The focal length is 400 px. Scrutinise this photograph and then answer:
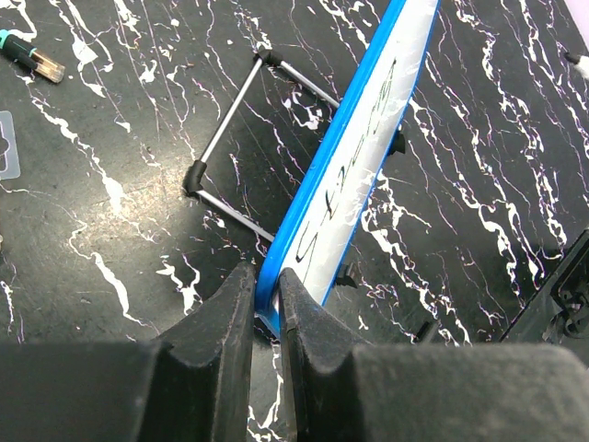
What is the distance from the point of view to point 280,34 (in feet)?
1.23

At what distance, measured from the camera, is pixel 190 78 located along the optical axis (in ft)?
1.07

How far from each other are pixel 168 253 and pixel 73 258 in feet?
0.22

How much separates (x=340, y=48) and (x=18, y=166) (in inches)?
12.18

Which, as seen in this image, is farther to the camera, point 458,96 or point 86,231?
point 458,96

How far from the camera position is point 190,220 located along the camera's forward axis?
0.31 m

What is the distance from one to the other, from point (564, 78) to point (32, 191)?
2.275ft

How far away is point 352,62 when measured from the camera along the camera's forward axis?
413 mm

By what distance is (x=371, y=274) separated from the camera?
387 millimetres

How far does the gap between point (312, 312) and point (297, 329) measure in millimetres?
12

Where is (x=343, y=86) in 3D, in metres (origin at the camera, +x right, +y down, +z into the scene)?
(0.049, -0.135, 0.403)

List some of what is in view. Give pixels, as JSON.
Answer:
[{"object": "wire easel", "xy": [233, 110]}]

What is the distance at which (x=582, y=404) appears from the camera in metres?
0.03

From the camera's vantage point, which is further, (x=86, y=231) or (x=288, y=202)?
(x=288, y=202)

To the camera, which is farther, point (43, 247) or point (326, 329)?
point (43, 247)

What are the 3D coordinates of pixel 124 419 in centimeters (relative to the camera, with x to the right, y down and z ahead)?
(-1.4, 1.6, 3.0)

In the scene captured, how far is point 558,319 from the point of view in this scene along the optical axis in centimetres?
51.7

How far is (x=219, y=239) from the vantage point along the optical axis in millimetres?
320
